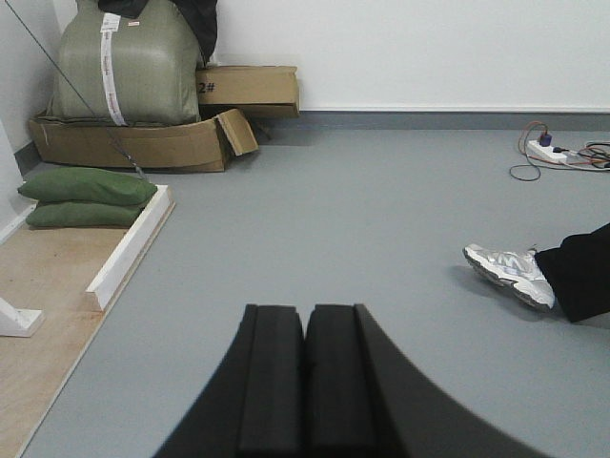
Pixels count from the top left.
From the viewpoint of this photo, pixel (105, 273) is 1.4 m away.
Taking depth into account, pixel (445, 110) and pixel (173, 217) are 1.5 m apart.
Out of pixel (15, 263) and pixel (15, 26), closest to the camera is pixel (15, 263).
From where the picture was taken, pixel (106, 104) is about 2.0 m away.
